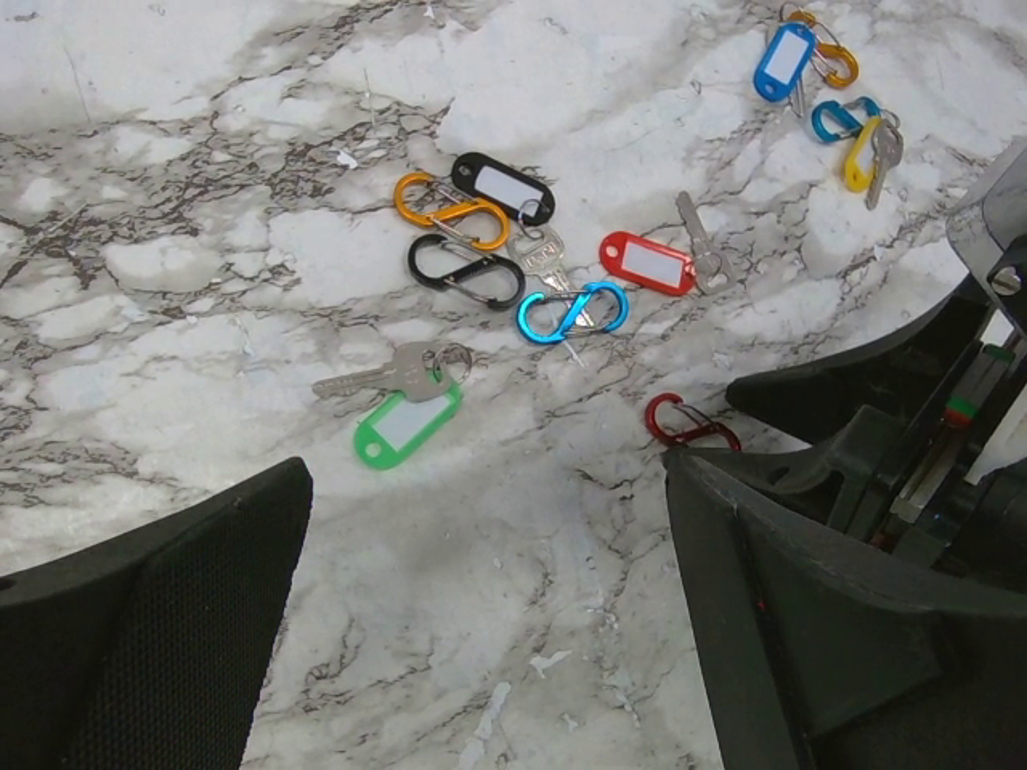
<question>left or right: which way does the silver key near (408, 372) go to reach the red clip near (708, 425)?</question>
<answer>Right</answer>
<question>Looking at the frame, which way is the green tag near (397, 425) from the red plastic tag near (639, 260), up or down?</question>
<answer>Down</answer>
<question>quick one: does the silver key move right or left to get to the red plastic tag near (639, 260)?</question>
<answer>Right</answer>
<question>To bring the black clip hook to the red plastic tag near (639, 260), is the motion to the right or to the left in the image?</question>
<answer>Right</answer>
<question>For the green tag near (397, 425) to end up at the red clip, does it shift right or left?</question>
<answer>Right</answer>
<question>For moving the green tag near (397, 425) to the black clip hook, state the direction in the image: up or down.</question>
<answer>Up</answer>
